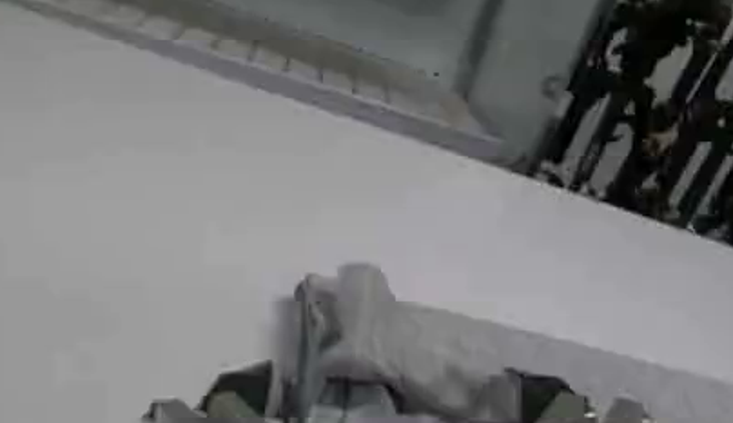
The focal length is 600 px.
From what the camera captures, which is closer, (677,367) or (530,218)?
(677,367)

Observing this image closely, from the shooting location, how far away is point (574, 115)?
123.6cm

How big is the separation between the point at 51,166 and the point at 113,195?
39mm

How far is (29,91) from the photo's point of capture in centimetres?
39.3

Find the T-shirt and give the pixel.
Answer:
[380,345]

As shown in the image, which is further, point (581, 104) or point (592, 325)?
point (581, 104)

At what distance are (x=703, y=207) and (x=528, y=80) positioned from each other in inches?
26.80

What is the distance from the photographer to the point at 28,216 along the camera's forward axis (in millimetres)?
269

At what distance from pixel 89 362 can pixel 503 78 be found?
0.979m

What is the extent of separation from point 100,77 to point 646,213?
1034mm

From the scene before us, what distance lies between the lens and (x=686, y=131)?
3.699 feet

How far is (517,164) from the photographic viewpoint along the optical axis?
919 millimetres

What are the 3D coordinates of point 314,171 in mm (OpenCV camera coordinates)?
(-38, -29, 439)

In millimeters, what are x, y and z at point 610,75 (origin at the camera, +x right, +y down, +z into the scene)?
(460, -256, 1148)

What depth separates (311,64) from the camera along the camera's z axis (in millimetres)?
1066

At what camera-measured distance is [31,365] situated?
0.636 feet

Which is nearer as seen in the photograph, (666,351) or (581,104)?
(666,351)

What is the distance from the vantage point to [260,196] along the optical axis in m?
0.368
